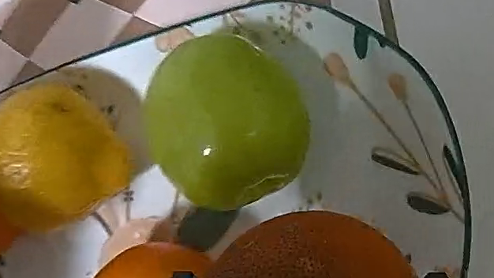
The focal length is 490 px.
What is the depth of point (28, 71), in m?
0.257
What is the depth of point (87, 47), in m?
0.243
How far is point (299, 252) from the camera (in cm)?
9.4
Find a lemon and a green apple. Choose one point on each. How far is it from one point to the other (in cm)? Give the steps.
Lemon: pixel (50, 157), depth ≈ 16.7 cm
Green apple: pixel (226, 114), depth ≈ 14.7 cm
Difference across the image ≈ 7.4 cm
Depth difference = 16.7 - 14.7 = 2.0 cm
Total distance = √(difference across the image² + depth difference²) = √(7.4² + 2.0²) = 7.7 cm
